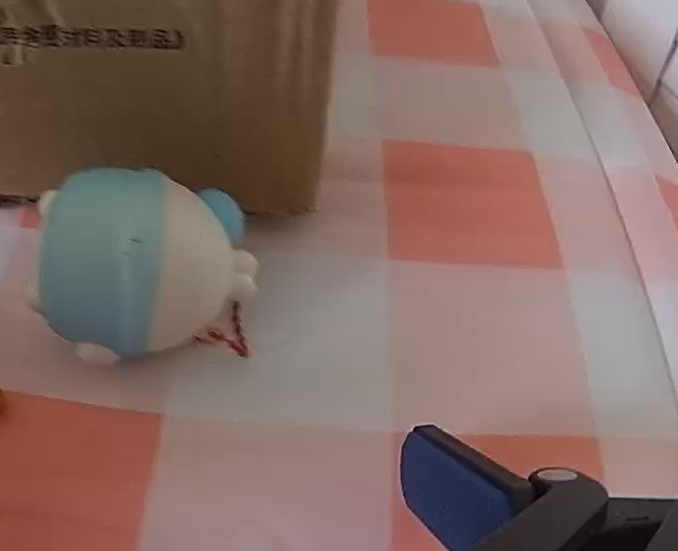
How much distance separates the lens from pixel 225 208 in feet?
0.607

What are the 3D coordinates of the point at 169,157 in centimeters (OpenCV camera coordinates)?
(-4.6, -3.2, 19.6)

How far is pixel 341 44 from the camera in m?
0.293

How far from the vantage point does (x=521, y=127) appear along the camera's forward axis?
272mm

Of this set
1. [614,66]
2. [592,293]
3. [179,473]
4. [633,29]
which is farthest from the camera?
[633,29]

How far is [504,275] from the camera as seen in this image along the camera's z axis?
0.220m

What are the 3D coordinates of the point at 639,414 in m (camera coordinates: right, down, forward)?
(0.085, 0.038, 0.192)

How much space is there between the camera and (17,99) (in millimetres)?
179

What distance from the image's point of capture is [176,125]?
0.188m

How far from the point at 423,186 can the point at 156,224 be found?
0.107 metres

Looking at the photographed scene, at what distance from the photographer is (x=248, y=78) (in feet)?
0.583

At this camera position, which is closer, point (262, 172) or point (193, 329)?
point (193, 329)

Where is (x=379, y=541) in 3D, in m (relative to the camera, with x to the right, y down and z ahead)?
(0.011, 0.060, 0.160)

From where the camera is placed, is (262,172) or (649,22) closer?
(262,172)

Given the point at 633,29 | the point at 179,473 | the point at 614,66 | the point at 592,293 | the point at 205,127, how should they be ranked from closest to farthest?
the point at 179,473 → the point at 205,127 → the point at 592,293 → the point at 614,66 → the point at 633,29

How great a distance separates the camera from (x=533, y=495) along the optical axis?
3.74 inches

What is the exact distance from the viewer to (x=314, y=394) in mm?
185

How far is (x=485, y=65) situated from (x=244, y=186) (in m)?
0.144

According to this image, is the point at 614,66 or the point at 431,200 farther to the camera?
the point at 614,66

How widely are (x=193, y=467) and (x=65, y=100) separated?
10.0 centimetres

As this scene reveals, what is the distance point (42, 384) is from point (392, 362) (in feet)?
0.299

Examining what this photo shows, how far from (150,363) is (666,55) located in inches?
11.81

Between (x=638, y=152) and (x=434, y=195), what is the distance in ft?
0.324
